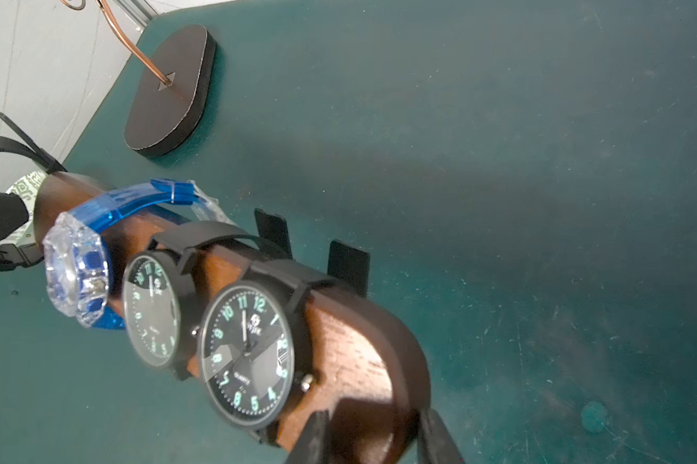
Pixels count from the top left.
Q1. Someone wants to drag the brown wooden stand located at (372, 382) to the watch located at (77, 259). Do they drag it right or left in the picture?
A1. left

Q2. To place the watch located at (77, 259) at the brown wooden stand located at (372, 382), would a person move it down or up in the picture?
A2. down

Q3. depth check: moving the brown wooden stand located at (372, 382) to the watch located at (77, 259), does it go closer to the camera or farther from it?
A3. farther

